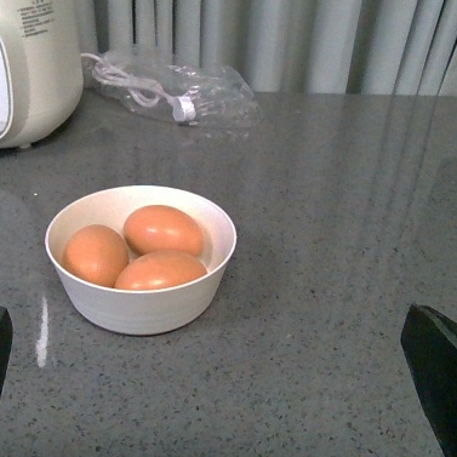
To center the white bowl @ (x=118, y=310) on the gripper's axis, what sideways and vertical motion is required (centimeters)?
left 3.1, then down 11.3
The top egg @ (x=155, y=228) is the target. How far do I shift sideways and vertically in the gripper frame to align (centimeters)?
left 1.0, then down 10.1
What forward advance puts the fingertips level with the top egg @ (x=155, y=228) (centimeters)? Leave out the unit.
19.7
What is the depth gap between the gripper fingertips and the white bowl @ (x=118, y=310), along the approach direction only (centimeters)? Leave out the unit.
12.9
